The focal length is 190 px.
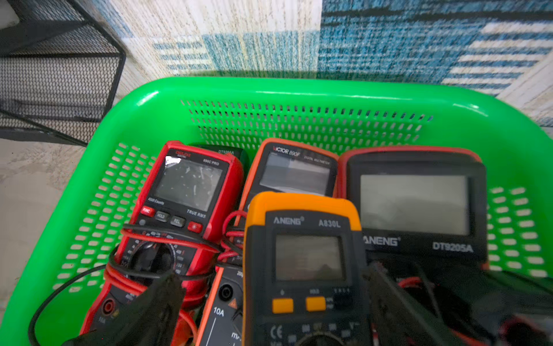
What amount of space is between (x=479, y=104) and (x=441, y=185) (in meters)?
0.081

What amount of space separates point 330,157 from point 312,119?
0.045 metres

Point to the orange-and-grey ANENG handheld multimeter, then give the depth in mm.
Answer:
(307,258), 105 mm

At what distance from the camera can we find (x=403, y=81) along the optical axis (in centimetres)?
23.1

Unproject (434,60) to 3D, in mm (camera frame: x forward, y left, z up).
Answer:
(204, -170, 109)

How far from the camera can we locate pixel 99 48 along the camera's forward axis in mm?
244

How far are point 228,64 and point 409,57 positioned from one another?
20.5 centimetres

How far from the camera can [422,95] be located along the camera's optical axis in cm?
16.0

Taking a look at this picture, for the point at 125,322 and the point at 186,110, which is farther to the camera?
the point at 186,110

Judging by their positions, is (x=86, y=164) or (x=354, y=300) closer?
(x=354, y=300)

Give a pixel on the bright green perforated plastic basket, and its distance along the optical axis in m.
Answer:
[298, 88], 0.177 m

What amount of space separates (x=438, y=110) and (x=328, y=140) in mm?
95

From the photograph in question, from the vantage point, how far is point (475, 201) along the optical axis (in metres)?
0.118

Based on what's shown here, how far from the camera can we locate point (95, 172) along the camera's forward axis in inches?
7.23

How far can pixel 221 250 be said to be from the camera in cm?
16.3

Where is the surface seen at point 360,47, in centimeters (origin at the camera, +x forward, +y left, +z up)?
(20.4, -9.2, 12.1)

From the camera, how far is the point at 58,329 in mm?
153

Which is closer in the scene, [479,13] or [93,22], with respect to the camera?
[479,13]

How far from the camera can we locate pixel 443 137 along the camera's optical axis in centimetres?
17.6
